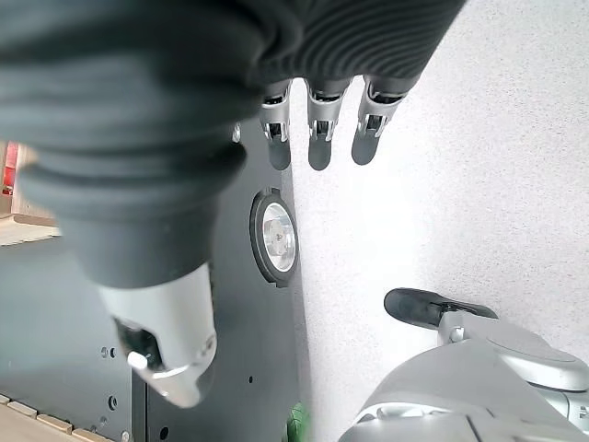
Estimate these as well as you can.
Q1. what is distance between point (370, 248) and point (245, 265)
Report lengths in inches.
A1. 12 inches.

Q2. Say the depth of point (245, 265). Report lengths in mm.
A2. 471 millimetres.

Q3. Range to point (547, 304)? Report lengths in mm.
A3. 496 millimetres.

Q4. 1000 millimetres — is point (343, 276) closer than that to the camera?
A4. Yes.

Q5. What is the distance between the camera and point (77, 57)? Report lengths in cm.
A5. 4 centimetres.

